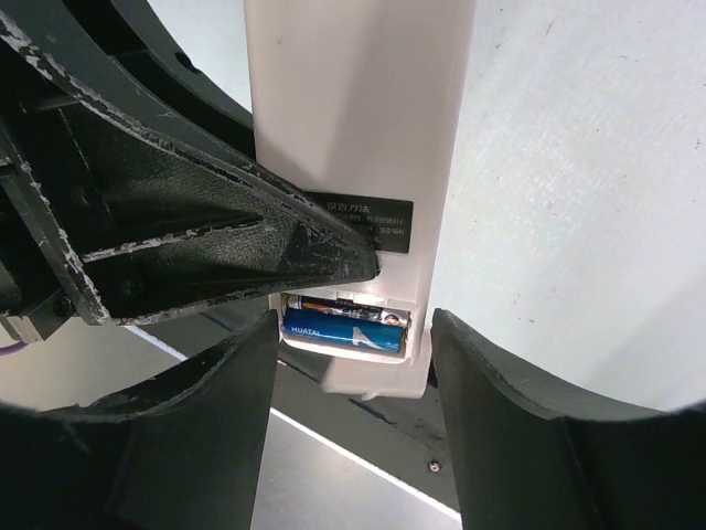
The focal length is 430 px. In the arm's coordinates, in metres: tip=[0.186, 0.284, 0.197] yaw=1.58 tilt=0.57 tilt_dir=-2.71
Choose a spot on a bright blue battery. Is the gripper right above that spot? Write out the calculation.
Bright blue battery: pixel (344, 328)
Spot straight below the gripper: (354, 316)
Error right in the image ≈ -0.002 m
Error up in the image ≈ -0.002 m
Image right, in the arm's axes = (cos(yaw), sin(yaw)) = (cos(1.58), sin(1.58)) = (-0.009, 1.000)
Image up, in the arm's axes = (-sin(yaw), cos(yaw)) = (-1.000, -0.009)
Move = error right · image right + error up · image up = -0.002 · (-0.009, 1.000) + (-0.002) · (-1.000, -0.009) = (0.002, -0.002) m
Target = tip + move = (0.186, 0.284) + (0.002, -0.002) = (0.188, 0.282) m
Length of the move = √(0.002² + (-0.002)²) = 0.003 m
Lined up (within 0.02 m)? 0.003 < 0.02, so yes
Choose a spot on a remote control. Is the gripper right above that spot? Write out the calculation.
Remote control: pixel (359, 133)
Spot straight below the gripper: (354, 316)
Error right in the image ≈ 0.007 m
Error up in the image ≈ 0.062 m
Image right, in the arm's axes = (cos(yaw), sin(yaw)) = (cos(1.58), sin(1.58)) = (-0.009, 1.000)
Image up, in the arm's axes = (-sin(yaw), cos(yaw)) = (-1.000, -0.009)
Move = error right · image right + error up · image up = 0.007 · (-0.009, 1.000) + 0.062 · (-1.000, -0.009) = (-0.062, 0.006) m
Target = tip + move = (0.186, 0.284) + (-0.062, 0.006) = (0.124, 0.290) m
Length of the move = √((-0.062)² + 0.006²) = 0.062 m
Lined up (within 0.02 m)? 0.062 ≥ 0.02, so no
